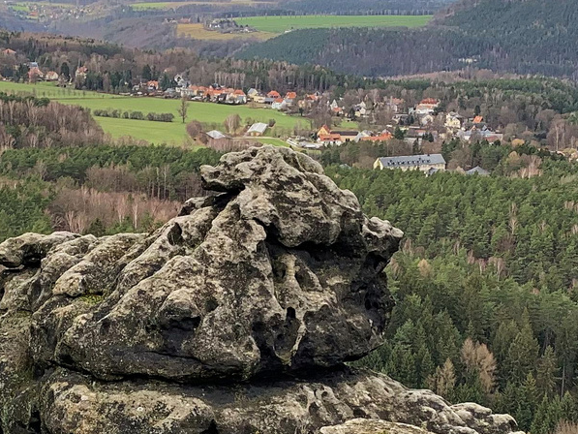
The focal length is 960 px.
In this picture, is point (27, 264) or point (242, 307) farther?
point (27, 264)

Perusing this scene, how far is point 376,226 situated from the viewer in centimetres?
3020

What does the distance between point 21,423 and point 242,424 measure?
19.8 ft

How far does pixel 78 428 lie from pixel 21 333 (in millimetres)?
5763

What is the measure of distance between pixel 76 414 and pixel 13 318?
6.53m

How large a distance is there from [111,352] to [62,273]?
4939mm

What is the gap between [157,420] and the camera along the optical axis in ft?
75.8

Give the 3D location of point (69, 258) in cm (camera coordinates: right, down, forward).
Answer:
(-681, 125, 2932)

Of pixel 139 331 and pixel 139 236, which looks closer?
pixel 139 331

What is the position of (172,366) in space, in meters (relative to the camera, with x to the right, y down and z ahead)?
(-3.00, 3.77, 24.54)

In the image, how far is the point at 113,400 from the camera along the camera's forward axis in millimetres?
23487

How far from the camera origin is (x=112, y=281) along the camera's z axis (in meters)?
27.4

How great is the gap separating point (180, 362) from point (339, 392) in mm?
4780

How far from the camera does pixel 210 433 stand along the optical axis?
23.7 metres

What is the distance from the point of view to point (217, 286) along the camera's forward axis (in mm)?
25318

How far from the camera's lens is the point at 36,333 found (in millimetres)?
26748

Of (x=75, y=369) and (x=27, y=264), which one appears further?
(x=27, y=264)

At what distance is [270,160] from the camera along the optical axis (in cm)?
2910

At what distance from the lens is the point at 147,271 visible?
26173mm

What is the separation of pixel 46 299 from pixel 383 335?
988 cm

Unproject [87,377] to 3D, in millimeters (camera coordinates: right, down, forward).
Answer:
(-5216, 4091, 24699)
